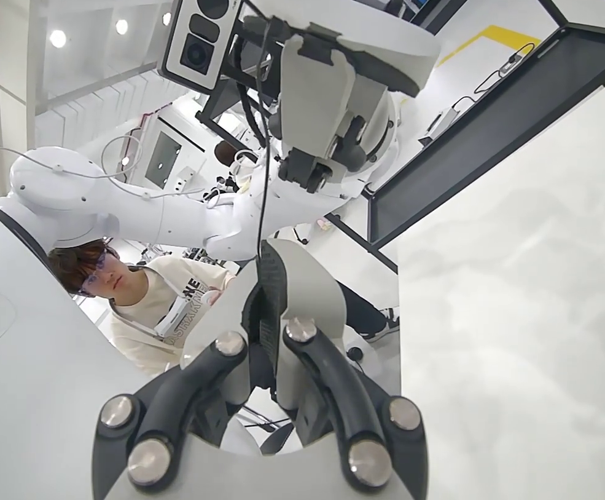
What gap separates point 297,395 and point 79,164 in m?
0.437

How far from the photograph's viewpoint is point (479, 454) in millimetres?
240

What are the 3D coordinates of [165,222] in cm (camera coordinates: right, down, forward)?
(-19.7, -3.3, 40.3)

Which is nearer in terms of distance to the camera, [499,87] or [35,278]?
[35,278]

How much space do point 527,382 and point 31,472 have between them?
1.434 ft

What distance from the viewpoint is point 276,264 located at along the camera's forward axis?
10.0 cm

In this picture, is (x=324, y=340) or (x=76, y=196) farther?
(x=76, y=196)

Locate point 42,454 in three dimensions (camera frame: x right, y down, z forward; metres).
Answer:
(-0.242, 0.192, 0.244)

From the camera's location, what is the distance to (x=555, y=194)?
32.6cm

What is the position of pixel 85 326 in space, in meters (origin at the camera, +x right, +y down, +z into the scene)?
(-0.246, 0.090, 0.311)

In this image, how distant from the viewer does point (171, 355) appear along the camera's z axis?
0.749 metres

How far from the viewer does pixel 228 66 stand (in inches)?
6.85

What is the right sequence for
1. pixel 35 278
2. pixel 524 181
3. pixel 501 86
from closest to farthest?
pixel 35 278 → pixel 524 181 → pixel 501 86

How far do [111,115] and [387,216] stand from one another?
13.594ft

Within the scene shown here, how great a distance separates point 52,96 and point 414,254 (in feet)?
14.517

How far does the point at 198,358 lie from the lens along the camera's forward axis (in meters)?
0.077

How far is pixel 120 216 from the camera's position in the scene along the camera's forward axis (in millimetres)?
378

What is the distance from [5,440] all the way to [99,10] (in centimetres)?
447.5

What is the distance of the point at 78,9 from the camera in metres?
2.738

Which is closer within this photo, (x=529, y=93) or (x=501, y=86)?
(x=529, y=93)

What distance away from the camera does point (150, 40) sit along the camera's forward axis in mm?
4050

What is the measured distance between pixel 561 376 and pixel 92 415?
1.375 ft

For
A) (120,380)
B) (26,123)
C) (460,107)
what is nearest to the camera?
(120,380)
